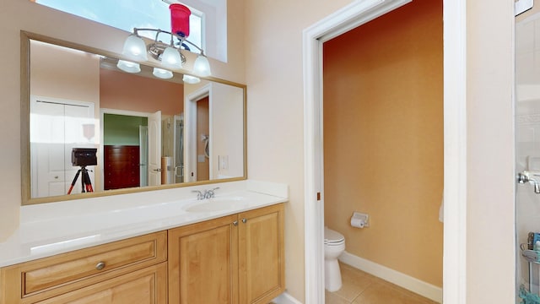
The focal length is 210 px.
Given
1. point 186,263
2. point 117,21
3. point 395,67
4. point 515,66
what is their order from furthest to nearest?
point 395,67 > point 117,21 > point 186,263 > point 515,66

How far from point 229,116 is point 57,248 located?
145cm

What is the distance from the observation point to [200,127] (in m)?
1.89

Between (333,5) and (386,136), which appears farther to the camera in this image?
(386,136)

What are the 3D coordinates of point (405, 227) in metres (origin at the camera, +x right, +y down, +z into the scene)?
(1.21, 0.67, 1.90)

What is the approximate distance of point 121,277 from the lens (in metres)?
0.99

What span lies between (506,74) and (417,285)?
5.83 ft

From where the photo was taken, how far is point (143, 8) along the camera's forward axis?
1.67m

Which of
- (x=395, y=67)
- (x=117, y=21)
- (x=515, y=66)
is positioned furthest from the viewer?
(x=395, y=67)

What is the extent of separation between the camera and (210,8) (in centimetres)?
204

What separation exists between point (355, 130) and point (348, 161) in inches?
13.6

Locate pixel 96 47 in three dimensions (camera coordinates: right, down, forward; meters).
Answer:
(-1.09, -0.65, 1.34)

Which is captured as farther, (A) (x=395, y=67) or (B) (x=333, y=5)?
(A) (x=395, y=67)

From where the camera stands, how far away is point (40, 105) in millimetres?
1178

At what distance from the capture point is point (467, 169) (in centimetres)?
89

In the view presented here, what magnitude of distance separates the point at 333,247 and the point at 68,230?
1788 millimetres

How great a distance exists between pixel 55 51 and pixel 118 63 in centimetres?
30

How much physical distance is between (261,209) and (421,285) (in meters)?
1.53

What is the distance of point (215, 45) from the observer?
2.05 metres

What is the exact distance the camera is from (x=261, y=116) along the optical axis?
190 cm

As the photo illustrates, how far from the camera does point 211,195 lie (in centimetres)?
177

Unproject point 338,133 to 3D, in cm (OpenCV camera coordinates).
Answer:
(78, -21, 241)

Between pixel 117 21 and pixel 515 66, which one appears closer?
pixel 515 66
